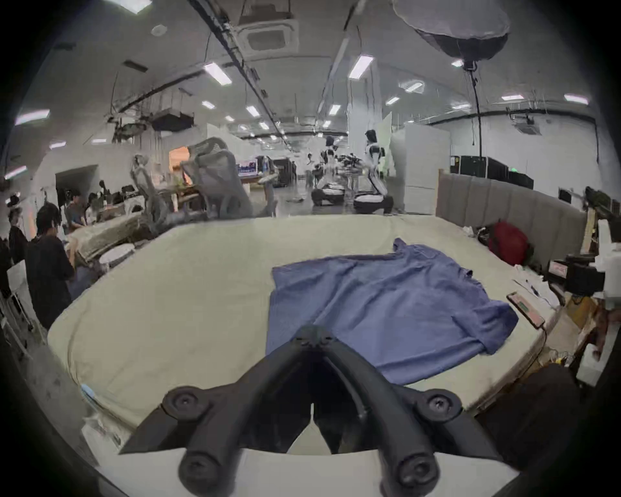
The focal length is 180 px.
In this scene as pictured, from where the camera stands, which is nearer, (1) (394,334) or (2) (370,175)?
(1) (394,334)

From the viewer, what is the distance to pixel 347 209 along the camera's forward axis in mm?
3628

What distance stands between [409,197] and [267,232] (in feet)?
10.164

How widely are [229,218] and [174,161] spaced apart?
7.097 meters

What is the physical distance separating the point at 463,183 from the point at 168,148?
868.6 centimetres

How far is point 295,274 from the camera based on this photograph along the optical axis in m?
0.506

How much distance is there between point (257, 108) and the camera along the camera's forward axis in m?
5.806

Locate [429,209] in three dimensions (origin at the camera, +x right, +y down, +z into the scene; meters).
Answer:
(2.300, -0.780, 3.068)

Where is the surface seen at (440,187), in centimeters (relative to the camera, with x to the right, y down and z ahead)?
(98.4, -47.0, 112.3)

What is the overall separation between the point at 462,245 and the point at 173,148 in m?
8.591

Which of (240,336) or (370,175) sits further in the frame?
(370,175)

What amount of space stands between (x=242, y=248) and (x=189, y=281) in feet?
0.876

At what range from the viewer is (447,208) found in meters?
1.076

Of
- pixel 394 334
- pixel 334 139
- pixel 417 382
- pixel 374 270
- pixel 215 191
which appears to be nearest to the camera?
pixel 417 382

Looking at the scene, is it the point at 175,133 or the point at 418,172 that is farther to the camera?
the point at 175,133

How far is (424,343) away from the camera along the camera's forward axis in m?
0.278

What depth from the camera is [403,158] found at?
9.534ft

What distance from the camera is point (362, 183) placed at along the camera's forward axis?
386.5 cm

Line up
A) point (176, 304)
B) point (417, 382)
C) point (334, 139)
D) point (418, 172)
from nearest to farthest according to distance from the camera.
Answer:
point (417, 382)
point (176, 304)
point (418, 172)
point (334, 139)

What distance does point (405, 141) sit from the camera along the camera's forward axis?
8.635ft

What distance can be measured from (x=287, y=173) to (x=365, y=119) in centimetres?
374.0

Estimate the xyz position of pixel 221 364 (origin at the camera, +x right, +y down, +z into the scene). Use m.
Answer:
(-0.152, 0.195, 0.250)

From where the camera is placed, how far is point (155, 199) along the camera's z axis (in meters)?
1.210
